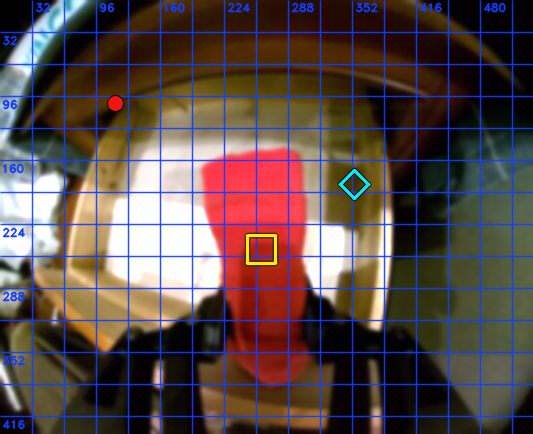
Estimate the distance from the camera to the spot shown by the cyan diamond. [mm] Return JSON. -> {"answer_mm": 217}
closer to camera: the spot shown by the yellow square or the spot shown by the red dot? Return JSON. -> {"answer": "spot shown by the yellow square"}
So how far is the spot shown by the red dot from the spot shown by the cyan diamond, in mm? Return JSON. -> {"answer_mm": 267}
